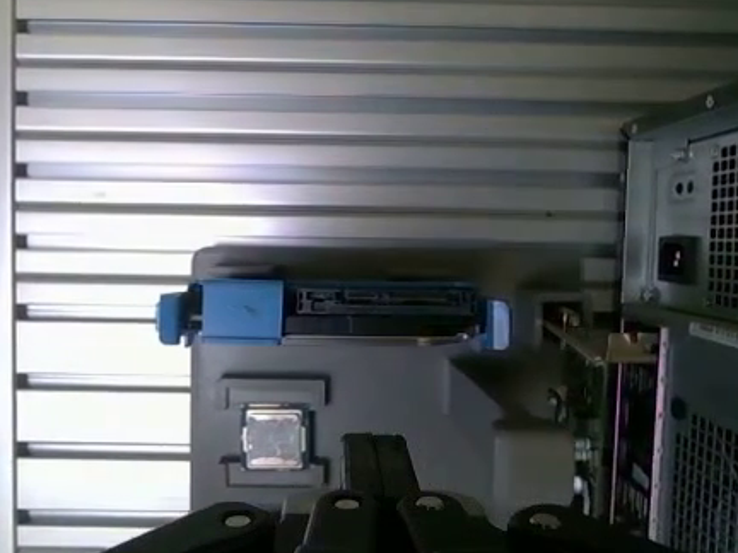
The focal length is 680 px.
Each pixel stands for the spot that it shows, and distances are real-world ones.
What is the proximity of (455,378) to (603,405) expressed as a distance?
81mm

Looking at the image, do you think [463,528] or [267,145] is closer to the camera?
[463,528]

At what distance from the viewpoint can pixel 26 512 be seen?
37.2 cm

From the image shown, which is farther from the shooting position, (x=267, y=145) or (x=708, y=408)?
(x=267, y=145)

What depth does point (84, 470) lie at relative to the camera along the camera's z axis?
0.373 m

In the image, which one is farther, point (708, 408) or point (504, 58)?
point (504, 58)

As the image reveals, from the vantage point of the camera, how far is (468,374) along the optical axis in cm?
35.3

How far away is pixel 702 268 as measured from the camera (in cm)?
32.8

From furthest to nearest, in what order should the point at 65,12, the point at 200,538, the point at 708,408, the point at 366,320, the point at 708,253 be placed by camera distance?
1. the point at 65,12
2. the point at 708,253
3. the point at 708,408
4. the point at 366,320
5. the point at 200,538

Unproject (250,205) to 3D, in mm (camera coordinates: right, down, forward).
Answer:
(-66, -39, 372)

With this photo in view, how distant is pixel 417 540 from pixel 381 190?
28.5 centimetres

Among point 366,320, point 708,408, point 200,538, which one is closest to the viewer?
point 200,538

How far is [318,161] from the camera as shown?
0.373 meters

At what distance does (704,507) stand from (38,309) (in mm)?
347

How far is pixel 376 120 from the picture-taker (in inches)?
14.74

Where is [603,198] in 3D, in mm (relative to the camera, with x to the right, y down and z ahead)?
(131, -44, 386)

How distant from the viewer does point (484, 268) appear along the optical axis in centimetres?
38.0

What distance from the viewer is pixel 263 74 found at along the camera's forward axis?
36.8 cm

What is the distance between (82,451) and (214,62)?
231 mm

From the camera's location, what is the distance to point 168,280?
0.371 m

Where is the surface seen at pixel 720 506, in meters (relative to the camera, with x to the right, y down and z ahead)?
(0.146, 0.096, 0.289)
